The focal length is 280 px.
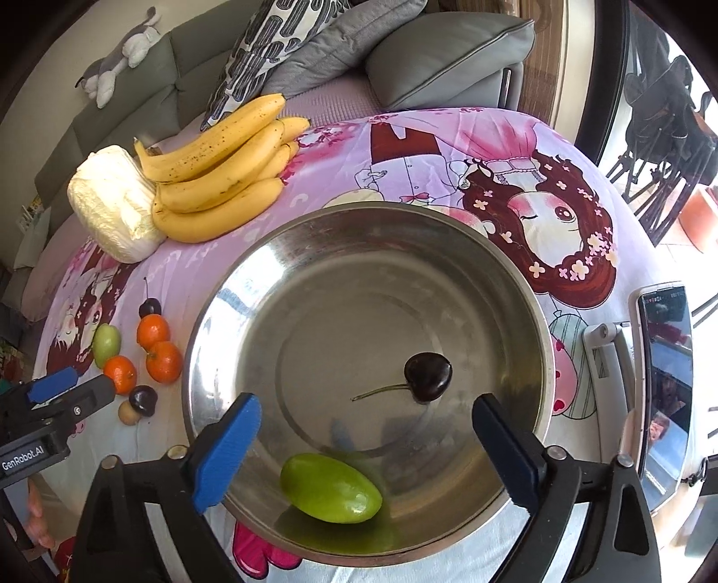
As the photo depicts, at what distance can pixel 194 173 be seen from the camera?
225 mm

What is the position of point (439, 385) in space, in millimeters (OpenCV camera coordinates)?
(41, 38, 144)

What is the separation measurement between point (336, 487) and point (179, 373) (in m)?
0.166

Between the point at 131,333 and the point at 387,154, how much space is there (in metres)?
0.357

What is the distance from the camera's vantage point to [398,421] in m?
0.157

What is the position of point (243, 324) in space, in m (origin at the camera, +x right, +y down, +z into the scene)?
(-0.093, 0.006, 0.197)

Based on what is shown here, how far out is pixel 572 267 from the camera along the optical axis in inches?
6.71

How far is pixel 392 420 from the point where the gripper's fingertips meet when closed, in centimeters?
4.2

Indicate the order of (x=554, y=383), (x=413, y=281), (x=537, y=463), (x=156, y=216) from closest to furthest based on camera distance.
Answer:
(x=537, y=463)
(x=554, y=383)
(x=413, y=281)
(x=156, y=216)

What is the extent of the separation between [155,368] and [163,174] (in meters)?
0.202

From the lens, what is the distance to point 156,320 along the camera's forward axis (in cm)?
20.2

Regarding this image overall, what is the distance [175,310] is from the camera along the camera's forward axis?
22.9cm

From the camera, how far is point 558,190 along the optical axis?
0.205 metres

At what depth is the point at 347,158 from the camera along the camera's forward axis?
0.282 meters

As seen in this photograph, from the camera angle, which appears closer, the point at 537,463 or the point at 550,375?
the point at 537,463

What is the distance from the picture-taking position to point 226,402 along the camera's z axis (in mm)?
172

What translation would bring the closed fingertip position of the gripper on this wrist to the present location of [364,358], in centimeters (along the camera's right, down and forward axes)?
(-0.1, -0.9, 5.0)

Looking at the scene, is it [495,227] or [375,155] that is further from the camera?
[375,155]

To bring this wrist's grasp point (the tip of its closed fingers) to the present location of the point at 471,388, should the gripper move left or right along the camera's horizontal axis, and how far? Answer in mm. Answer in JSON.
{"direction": "right", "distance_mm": 64}

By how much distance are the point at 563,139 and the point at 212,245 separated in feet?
1.582

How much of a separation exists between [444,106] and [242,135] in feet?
1.064

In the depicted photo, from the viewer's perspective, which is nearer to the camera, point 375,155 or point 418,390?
point 418,390

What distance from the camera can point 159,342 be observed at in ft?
0.628

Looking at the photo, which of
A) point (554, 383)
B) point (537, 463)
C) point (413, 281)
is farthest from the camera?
point (413, 281)

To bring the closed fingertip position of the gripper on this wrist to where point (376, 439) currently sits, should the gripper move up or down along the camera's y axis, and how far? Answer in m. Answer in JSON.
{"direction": "down", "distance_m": 0.038}

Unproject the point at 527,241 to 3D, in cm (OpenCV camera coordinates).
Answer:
(13.0, -6.0, 18.7)

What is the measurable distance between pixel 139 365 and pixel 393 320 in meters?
0.255
